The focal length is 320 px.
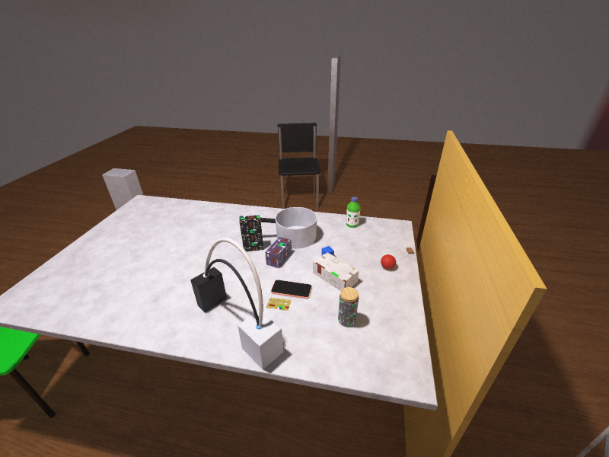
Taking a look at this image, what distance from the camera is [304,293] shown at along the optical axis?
124.7 cm

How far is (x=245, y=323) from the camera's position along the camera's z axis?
99.0cm

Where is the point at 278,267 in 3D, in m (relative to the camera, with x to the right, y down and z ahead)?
(-0.112, 0.172, 1.387)

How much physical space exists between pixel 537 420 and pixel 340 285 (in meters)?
1.436

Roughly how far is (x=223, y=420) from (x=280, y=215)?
1152mm

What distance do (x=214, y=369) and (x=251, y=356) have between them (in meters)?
1.115

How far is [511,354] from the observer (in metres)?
2.019

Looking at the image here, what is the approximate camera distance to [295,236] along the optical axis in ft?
4.785

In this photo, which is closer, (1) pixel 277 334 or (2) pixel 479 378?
(2) pixel 479 378

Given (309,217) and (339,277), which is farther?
(309,217)

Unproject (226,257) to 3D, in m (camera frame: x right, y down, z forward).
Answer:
(-0.359, 0.132, 1.456)

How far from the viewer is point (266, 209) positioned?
1.807 metres

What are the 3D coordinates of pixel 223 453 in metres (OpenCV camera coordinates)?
(-0.405, 1.124, 1.579)

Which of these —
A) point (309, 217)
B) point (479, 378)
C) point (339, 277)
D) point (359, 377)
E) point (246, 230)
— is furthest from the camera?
point (309, 217)

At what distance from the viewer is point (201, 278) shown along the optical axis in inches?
44.81

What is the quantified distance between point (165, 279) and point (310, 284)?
61.1 cm

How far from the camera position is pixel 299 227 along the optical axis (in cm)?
164.6

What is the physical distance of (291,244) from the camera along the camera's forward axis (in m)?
1.487

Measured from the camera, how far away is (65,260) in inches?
57.09

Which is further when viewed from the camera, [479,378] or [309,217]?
[309,217]

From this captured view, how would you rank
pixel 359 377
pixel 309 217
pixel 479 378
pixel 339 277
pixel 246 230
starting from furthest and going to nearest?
pixel 309 217 → pixel 246 230 → pixel 339 277 → pixel 359 377 → pixel 479 378

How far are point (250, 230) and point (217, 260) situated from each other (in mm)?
450

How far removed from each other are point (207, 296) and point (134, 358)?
1.279 metres
